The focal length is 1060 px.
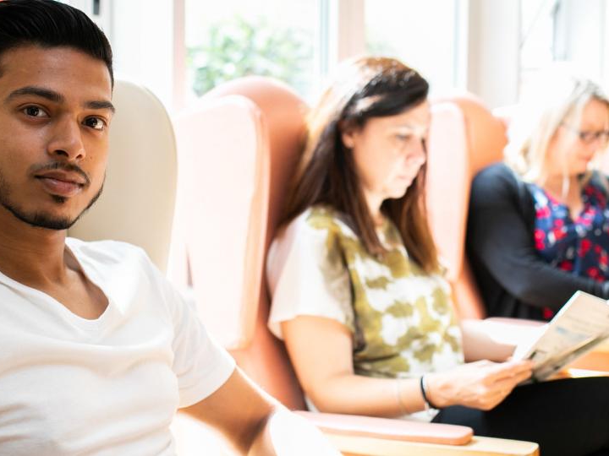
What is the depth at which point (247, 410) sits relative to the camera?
1322mm

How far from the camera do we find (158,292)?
1.22 meters

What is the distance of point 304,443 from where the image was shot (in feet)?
4.17

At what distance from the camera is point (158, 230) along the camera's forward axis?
53.4 inches

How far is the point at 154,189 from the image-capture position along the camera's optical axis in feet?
4.39

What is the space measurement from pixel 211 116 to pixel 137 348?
646 mm

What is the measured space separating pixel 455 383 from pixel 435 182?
0.88 metres

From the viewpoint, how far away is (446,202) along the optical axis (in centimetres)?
238

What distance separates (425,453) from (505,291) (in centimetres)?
113

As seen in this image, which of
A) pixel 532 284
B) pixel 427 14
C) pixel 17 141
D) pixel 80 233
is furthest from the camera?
pixel 427 14

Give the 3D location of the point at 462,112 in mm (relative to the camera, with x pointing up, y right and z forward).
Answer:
(263, 360, 2402)

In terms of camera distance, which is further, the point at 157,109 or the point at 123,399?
the point at 157,109

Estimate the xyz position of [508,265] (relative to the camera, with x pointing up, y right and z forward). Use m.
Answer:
(-0.09, 0.46, 2.39)

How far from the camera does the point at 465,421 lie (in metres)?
1.64

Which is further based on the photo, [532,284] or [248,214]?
[532,284]

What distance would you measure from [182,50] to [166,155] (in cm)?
77

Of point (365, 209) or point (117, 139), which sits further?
point (365, 209)

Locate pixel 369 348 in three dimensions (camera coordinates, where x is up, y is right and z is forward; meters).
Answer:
(-0.20, 0.11, 1.74)

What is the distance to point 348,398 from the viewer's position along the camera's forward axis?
160 centimetres

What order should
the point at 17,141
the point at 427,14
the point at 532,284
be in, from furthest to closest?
the point at 427,14 → the point at 532,284 → the point at 17,141

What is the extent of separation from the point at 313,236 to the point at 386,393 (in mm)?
281

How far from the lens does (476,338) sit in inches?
82.4

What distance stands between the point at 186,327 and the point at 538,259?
1.38 m
